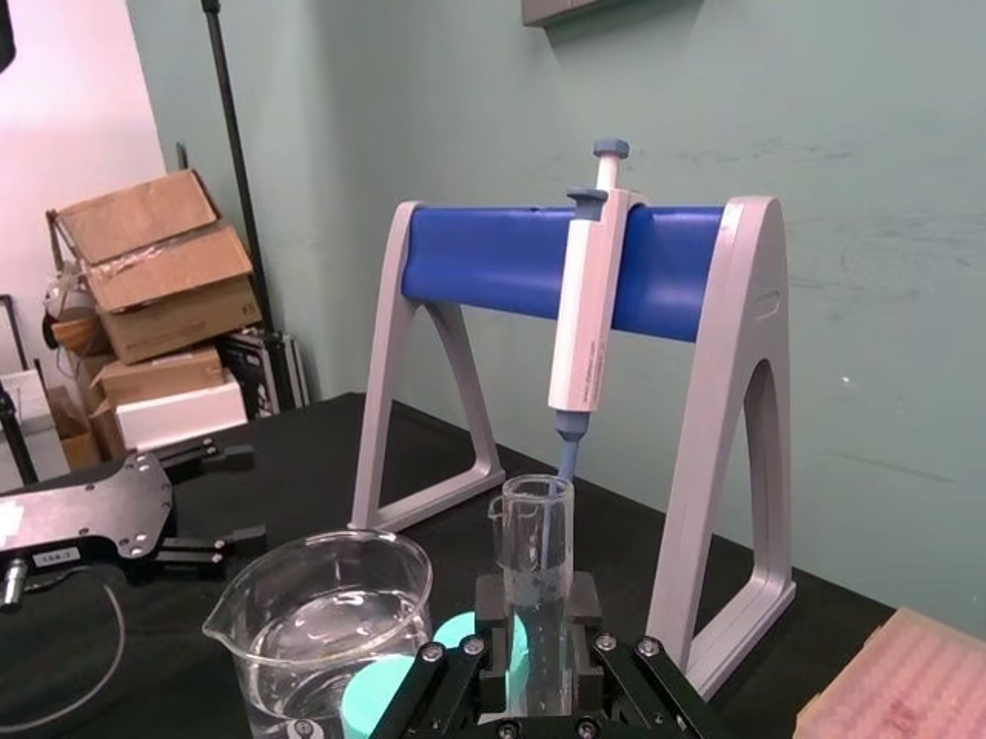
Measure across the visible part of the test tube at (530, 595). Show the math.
True span ≈ 1.6 cm
Edges: (506, 595), (567, 595)
Apparent span = 567 - 506 = 61 px
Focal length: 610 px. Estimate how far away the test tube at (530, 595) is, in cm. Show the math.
Depth = focal length · true span / apparent span = 610 · 1.6 / 61 = 16.0 cm
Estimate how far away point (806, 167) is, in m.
0.627
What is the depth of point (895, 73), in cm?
55.0
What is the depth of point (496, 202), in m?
0.996
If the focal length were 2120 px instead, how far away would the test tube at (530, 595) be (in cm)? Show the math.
Depth = focal length · true span / apparent span = 2120 · 1.6 / 61 = 55.6 cm
